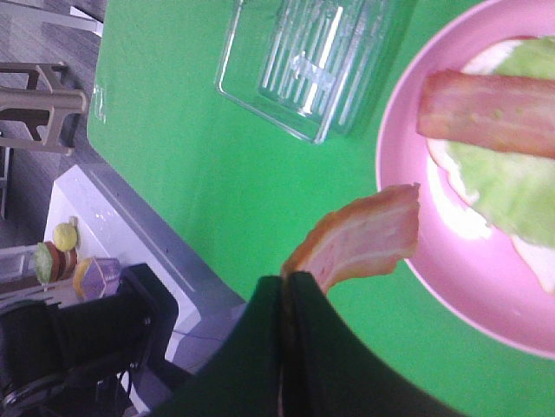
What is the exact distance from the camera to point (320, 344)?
0.268 feet

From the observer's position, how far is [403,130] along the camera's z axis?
0.318 m

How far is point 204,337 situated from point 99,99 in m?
0.672

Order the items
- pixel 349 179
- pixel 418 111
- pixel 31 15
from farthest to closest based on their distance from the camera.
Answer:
pixel 31 15, pixel 349 179, pixel 418 111

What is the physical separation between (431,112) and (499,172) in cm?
6.1

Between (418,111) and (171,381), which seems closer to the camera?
(418,111)

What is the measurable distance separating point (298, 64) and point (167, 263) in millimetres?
806

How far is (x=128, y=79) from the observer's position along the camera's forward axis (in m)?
0.597

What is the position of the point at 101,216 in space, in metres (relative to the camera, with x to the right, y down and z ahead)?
(-0.479, 0.063, 1.189)

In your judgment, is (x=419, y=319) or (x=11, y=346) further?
(x=11, y=346)

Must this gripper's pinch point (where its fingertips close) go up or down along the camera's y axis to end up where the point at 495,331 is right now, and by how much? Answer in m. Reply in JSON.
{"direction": "down", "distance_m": 0.047}

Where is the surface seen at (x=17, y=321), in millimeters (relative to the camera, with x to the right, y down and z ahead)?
(-264, 130, 446)

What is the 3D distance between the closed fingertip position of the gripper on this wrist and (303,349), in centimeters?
3.4

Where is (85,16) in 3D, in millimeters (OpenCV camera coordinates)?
(-871, -799, 1985)

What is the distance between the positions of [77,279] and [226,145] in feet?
2.727

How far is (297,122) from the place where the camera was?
40.5cm

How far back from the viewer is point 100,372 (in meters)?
0.486

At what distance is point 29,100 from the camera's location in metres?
1.804

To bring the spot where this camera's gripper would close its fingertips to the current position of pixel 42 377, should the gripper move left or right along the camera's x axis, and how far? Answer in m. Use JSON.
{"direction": "left", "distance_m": 0.232}

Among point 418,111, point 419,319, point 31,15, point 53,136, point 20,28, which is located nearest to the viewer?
point 418,111

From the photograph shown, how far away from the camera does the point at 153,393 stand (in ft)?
1.741

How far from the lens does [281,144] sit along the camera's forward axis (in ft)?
1.385

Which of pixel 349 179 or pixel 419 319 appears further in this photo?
pixel 349 179

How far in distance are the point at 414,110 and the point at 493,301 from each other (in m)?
0.140

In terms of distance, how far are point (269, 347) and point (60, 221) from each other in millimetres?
1367

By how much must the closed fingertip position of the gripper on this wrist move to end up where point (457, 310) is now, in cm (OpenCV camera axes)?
(11.3, 3.8, 17.1)

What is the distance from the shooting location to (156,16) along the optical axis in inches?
21.44
